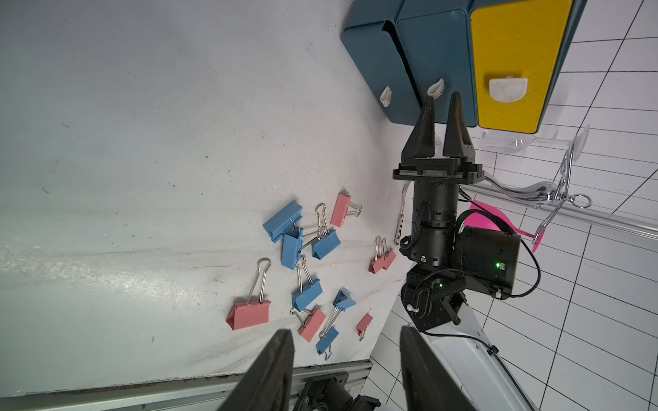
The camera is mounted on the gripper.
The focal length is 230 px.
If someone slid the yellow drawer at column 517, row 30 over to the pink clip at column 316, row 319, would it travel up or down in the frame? down
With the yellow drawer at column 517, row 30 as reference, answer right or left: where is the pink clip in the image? left
